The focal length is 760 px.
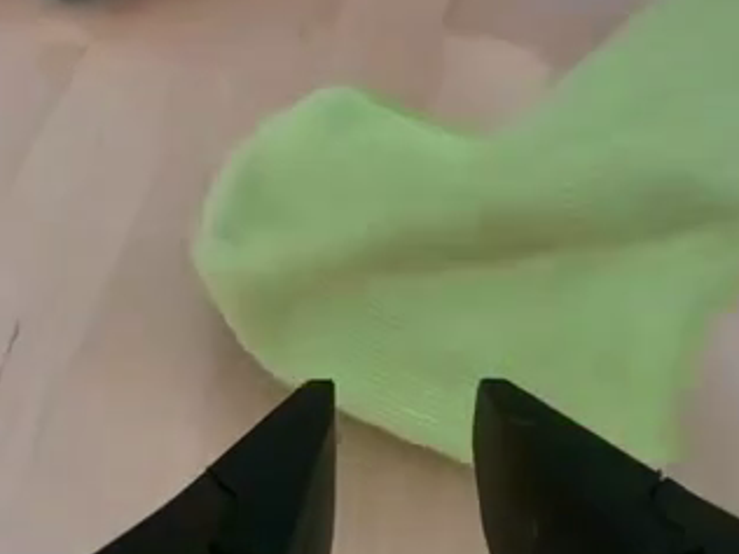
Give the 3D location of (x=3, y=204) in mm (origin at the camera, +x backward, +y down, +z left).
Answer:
(-252, -25, 125)

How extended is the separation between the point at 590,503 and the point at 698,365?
0.203m

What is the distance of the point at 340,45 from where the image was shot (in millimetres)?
325

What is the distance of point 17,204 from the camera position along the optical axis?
25.3 cm

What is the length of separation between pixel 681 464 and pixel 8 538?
0.193 m

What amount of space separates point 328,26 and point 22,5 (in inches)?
5.10

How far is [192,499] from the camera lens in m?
0.068

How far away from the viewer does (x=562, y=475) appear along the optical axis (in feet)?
0.246

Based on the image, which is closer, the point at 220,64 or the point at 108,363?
the point at 108,363

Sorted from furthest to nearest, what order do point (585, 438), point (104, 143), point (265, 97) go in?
point (265, 97) → point (104, 143) → point (585, 438)

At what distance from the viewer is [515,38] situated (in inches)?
13.53

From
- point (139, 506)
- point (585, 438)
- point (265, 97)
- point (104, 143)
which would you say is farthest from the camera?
point (265, 97)

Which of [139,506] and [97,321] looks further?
[97,321]

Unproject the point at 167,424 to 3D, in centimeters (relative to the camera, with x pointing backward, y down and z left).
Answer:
(-21.5, 4.3, 5.9)

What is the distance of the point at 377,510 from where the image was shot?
0.687 feet

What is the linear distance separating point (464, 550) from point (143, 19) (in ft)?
0.808

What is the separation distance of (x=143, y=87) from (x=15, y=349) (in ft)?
0.398

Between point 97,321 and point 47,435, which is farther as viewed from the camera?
point 97,321

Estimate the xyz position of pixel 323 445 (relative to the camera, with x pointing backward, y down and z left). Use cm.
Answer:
(-8.3, 1.9, 0.5)

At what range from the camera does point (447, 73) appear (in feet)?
1.061

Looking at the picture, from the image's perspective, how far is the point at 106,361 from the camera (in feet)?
0.736

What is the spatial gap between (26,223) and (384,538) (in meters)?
0.155

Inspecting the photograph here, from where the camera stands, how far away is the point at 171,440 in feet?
0.698
